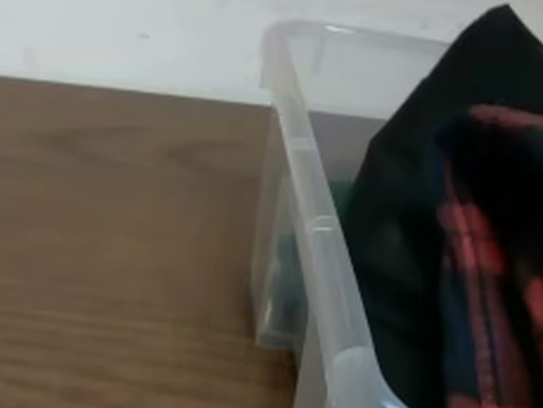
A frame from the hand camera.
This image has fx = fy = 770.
1. In this image, is the point at x=150, y=183 over 8.2 inches away from the camera?
yep
2. Find the distance between the point at x=193, y=22 and the point at x=458, y=314. Answer in a sentence.
The vector from the point at x=193, y=22 to the point at x=458, y=314 has a length of 15 inches.
3. how far is it the point at x=444, y=338 to the point at x=480, y=81
Answer in a sentence.
Measured in 3D, the distance from the point at x=444, y=338 to the point at x=480, y=81 is 6 inches.
4. Guess how far the point at x=489, y=48 is from the lens. Answer in a sentence.
Measured from the camera, the point at x=489, y=48 is 15 inches away.
5. What is the distance between the camera and the point at x=444, y=338? Answer in a sentence.
From the lens, the point at x=444, y=338 is about 10 inches away.
6. the depth at the point at x=193, y=22? Tell me briefly.
The point at x=193, y=22 sits 23 inches from the camera.
7. If I'm looking through this camera, how far away is the point at x=458, y=314? Answer in a sentence.
From where the picture was taken, the point at x=458, y=314 is about 10 inches away.
8. Estimate the distance from the camera to the point at x=480, y=81. Answer in a sentence.
From the lens, the point at x=480, y=81 is about 14 inches away.
